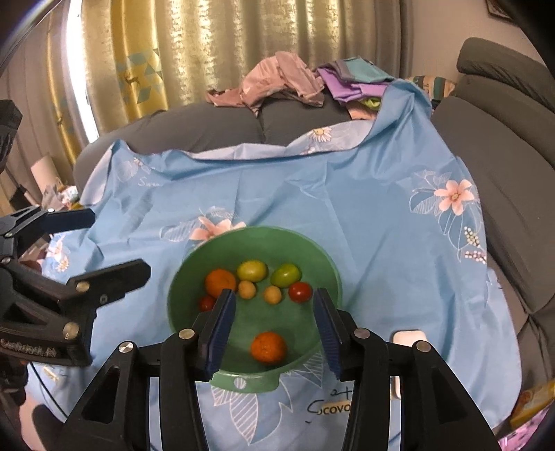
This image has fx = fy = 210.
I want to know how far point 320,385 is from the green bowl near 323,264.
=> 6 in
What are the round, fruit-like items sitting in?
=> Bowl
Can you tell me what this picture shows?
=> A robot gripper reaches toward a green bowl of round, fruit-like items on a blue floral cloth, with dark sofas and curtains behind.
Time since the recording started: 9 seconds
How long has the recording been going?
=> 9 seconds
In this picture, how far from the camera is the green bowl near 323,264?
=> 10 in
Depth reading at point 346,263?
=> 13 in
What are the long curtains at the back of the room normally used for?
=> Covering a window
